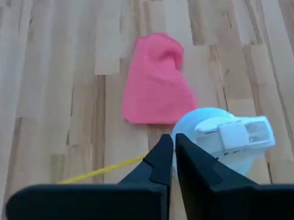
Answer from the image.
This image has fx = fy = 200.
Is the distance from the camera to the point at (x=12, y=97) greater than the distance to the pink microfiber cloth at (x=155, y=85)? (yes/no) yes
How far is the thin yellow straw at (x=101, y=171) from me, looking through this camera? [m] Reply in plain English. The distance from the camera to the thin yellow straw at (x=101, y=171) is 0.300 metres.
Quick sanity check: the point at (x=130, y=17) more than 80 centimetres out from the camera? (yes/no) no
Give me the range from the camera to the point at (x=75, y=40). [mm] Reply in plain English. The point at (x=75, y=40) has a depth from the camera of 372 millimetres.
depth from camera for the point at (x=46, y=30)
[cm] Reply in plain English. From the viewpoint of this photo, the point at (x=46, y=30) is 38.2 centimetres away.
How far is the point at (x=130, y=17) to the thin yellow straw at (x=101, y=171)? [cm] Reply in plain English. The distance separating the point at (x=130, y=17) and the thin yellow straw at (x=101, y=171) is roughly 28.0 centimetres.
